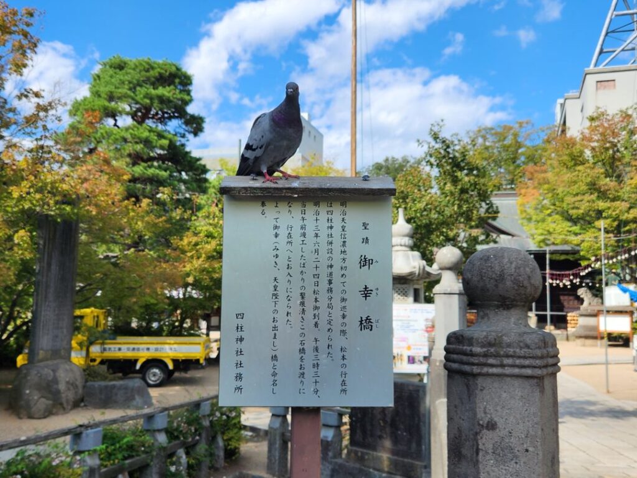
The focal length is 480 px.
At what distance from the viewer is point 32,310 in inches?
383

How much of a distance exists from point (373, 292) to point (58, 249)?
8809 mm

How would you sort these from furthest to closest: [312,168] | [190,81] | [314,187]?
[312,168] > [190,81] > [314,187]

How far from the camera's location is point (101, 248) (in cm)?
1470

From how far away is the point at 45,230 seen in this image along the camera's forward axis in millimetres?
9359

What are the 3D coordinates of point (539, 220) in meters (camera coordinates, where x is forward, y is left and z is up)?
(22.73, -10.36, 0.89)

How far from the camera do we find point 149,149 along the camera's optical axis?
18.5m

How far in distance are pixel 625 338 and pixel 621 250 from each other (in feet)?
15.9

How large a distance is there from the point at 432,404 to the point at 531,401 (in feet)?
10.1

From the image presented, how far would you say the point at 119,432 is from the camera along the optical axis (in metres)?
4.45

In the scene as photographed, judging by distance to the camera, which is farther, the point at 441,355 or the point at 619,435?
the point at 619,435

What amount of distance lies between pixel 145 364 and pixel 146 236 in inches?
138

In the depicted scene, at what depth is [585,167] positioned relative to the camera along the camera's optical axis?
19.1 meters

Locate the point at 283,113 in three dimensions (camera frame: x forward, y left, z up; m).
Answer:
(2.68, 0.19, 0.69)

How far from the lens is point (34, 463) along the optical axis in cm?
354

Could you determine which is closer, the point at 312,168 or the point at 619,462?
the point at 619,462

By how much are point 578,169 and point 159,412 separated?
64.3ft

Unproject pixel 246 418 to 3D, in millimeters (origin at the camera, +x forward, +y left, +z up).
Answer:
(8562, 1271, -3174)

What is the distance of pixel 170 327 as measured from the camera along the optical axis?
50.2ft

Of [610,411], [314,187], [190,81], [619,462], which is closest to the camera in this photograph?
[314,187]

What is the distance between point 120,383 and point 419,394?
743 centimetres

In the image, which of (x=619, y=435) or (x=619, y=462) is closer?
(x=619, y=462)

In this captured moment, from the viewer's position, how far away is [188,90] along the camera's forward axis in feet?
64.3
